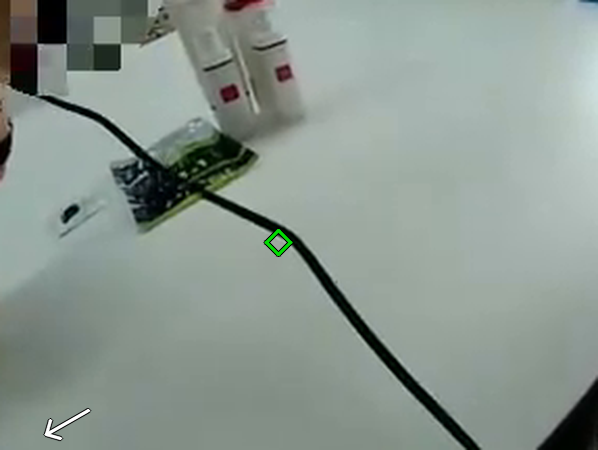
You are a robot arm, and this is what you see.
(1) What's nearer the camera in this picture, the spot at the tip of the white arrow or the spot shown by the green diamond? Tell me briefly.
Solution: The spot at the tip of the white arrow is in front.
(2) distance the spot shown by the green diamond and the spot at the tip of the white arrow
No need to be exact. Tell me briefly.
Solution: They're about 185 millimetres apart.
